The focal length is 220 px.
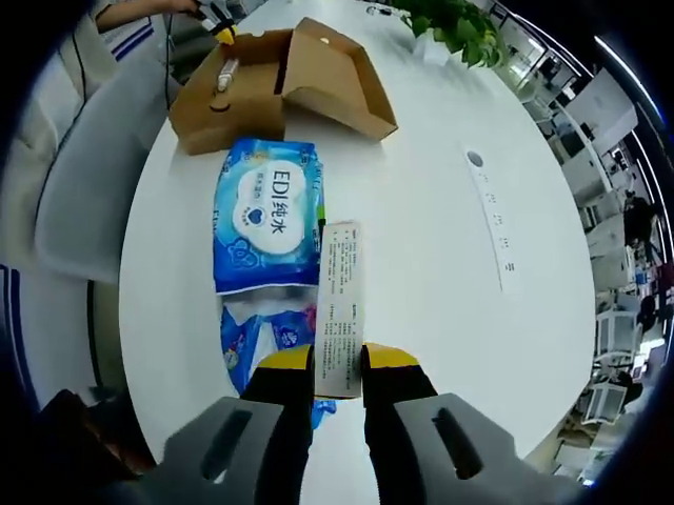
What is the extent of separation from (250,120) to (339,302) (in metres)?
0.24

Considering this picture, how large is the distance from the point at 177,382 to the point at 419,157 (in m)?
0.47

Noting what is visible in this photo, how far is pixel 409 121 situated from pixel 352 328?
14.72 inches

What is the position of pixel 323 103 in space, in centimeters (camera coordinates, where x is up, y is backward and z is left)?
(16.6, -21.4, 1.6)

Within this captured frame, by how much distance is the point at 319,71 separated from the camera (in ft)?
0.88

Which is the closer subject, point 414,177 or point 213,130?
point 213,130

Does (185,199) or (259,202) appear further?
(185,199)

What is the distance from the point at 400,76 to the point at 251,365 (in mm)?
605

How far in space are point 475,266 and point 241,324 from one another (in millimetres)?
303

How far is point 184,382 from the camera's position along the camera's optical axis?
18.1 cm

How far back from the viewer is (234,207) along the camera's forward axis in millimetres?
204

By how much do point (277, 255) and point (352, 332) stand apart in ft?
0.38

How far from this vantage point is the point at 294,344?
170 mm

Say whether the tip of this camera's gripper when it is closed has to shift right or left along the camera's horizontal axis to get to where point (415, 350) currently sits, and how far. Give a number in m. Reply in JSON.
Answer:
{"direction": "right", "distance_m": 0.080}

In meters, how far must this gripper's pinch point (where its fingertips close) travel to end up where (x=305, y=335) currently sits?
0.07

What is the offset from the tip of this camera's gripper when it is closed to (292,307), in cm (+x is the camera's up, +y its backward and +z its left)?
(0.4, -5.8, 5.1)

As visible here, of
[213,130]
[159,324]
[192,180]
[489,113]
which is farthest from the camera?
[489,113]

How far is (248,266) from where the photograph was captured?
0.625ft

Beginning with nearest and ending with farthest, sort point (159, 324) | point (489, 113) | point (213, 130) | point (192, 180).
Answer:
point (159, 324) < point (213, 130) < point (192, 180) < point (489, 113)

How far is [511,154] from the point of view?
1.251ft

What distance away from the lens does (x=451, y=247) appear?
276mm

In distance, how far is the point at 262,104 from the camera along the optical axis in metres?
0.21

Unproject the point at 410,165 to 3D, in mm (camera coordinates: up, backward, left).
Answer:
(126, -306, -108)

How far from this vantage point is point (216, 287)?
0.18 m

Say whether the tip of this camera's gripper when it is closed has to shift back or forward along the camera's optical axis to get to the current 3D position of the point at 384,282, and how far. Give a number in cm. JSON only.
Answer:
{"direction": "forward", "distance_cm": 12.2}

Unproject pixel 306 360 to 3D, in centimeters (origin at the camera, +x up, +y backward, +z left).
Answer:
(-5.3, -9.5, 1.5)
